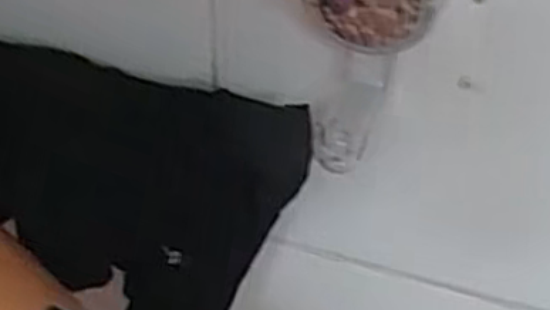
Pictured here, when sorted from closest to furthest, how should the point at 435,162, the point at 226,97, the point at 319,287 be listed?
1. the point at 226,97
2. the point at 435,162
3. the point at 319,287

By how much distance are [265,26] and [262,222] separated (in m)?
0.086

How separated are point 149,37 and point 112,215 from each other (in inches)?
3.29

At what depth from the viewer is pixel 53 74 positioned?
1.376ft

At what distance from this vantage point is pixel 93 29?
451mm

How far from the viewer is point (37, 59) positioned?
16.70 inches

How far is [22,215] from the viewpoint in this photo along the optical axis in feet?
1.449

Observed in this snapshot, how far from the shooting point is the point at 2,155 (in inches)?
16.94

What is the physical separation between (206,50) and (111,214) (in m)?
0.085

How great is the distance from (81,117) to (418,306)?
0.214 metres

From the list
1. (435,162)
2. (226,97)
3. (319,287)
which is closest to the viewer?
(226,97)

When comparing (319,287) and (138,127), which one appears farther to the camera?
(319,287)

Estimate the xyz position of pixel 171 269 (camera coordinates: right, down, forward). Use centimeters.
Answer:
(-4.6, 5.2, 43.7)

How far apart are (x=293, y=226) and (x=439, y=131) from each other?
109 millimetres

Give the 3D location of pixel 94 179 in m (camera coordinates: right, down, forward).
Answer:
(-0.079, 0.011, 0.426)

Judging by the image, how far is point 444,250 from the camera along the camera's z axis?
1.585 feet

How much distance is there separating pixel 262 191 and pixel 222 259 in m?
0.044

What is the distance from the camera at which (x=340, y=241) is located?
1.639 ft

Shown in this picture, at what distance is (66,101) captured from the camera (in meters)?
0.417

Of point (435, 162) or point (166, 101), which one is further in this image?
point (435, 162)

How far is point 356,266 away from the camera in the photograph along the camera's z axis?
1.668ft

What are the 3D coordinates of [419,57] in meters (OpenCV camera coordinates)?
(0.064, -0.043, 0.406)
